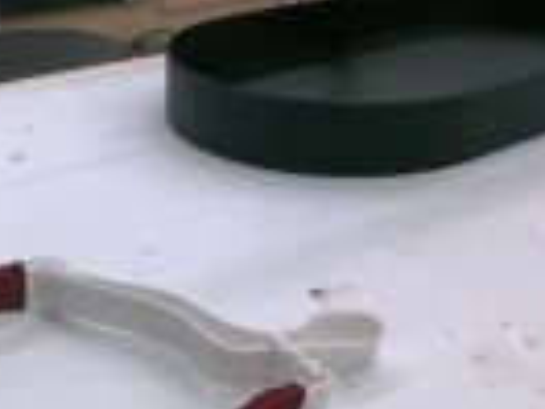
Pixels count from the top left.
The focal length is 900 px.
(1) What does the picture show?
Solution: A dark, rounded tray-like object sits on a marked white surface, with a curved whitish band-like piece with dark red parts in the foreground.
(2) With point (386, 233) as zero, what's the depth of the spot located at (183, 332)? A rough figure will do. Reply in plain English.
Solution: Around -0.08 meters, I think.
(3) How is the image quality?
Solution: Blurry and low resolution.
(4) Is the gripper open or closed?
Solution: It isn't clear from this view whether the gripper is open or closed.
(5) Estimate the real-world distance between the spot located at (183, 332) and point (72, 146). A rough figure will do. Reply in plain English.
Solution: approx 0.16 meters
